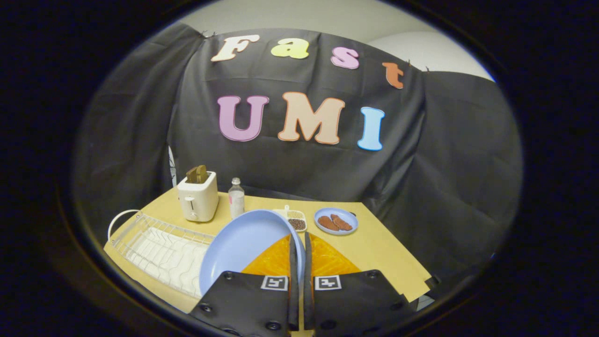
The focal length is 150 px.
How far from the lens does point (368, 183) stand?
86.1 centimetres

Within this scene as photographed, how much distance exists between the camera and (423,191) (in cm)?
73.7

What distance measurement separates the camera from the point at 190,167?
2.614 feet

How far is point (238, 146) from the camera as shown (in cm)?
79.7

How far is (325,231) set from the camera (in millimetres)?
553

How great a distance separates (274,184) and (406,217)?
918 mm

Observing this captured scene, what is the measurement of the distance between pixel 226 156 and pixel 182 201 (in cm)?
44.8

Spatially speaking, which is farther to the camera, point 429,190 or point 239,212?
point 429,190

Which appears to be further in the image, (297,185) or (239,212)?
(297,185)

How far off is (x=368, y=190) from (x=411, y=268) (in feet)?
2.082

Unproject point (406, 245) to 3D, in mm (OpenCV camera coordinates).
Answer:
(718, 554, 761)

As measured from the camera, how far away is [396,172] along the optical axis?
0.862 metres

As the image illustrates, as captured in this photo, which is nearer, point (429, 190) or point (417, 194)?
point (429, 190)

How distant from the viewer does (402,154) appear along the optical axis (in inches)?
32.48

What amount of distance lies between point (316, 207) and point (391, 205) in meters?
0.616

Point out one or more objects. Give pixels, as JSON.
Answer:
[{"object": "plate", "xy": [244, 243]}, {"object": "rack", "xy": [159, 248]}]

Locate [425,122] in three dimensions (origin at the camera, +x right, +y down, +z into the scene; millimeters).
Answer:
(842, -410, 731)

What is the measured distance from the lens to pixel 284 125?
30.74 inches
